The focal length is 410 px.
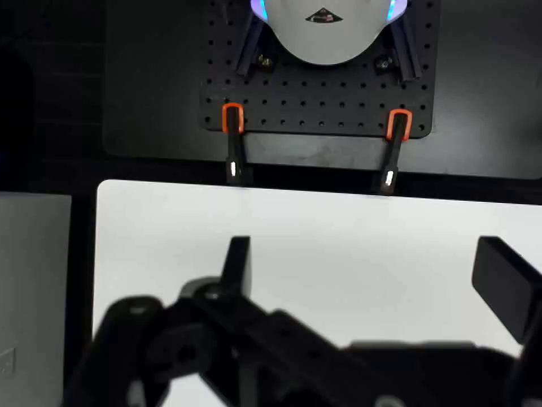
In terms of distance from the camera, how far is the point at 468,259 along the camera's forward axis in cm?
53.9

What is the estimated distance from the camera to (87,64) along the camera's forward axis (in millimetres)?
1286

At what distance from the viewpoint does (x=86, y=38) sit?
4.213 feet

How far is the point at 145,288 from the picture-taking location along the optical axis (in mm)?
587

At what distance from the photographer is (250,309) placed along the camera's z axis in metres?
0.106

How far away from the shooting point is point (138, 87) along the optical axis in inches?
21.96

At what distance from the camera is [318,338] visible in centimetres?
9.0

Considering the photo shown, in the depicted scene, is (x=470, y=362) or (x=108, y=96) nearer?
(x=470, y=362)

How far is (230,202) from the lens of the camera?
56.8 centimetres

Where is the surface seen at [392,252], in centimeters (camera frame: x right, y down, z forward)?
(16.2, 6.5, 54.9)

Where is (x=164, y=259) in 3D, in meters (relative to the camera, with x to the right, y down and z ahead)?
(-0.148, 0.078, 0.582)

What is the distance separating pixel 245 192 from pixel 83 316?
988 mm

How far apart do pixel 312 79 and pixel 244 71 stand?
0.087m

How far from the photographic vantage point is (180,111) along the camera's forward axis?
55.2 centimetres

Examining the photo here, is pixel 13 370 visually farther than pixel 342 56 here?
Yes

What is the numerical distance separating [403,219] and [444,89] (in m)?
0.171

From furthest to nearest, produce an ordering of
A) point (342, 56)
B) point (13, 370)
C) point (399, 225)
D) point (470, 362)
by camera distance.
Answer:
point (13, 370) > point (399, 225) > point (342, 56) > point (470, 362)

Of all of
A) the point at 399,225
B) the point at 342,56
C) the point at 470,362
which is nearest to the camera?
the point at 470,362

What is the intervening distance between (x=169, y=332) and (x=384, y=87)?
18.52 inches

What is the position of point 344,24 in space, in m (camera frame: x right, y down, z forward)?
(0.077, -0.186, 0.429)

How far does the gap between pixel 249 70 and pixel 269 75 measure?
0.083ft

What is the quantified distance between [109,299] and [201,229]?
167mm
